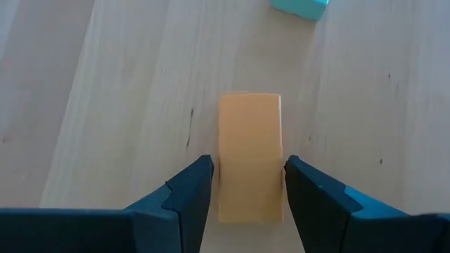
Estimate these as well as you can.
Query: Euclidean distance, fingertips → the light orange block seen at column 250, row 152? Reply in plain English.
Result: The gap between the jaw tips and the light orange block seen at column 250, row 152 is about 0.3 in.
